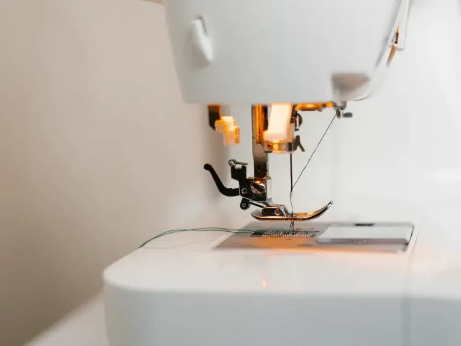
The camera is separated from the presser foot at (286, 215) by 44.1 cm.
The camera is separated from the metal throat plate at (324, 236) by 44.0 cm.
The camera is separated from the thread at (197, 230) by 47.4 cm.
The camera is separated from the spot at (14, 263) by 47.2 cm.
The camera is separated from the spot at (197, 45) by 39.3 cm.
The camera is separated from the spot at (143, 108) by 57.8 cm.
